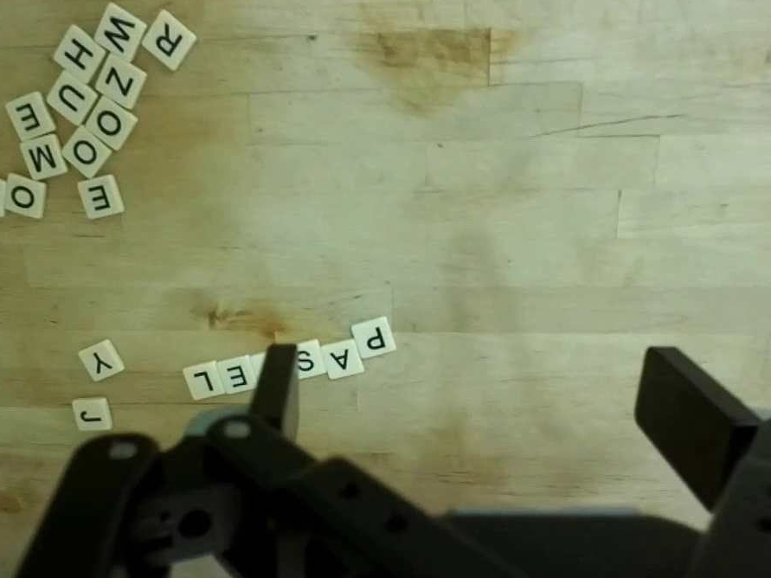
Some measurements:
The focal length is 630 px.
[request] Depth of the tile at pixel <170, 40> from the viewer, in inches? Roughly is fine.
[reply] 11
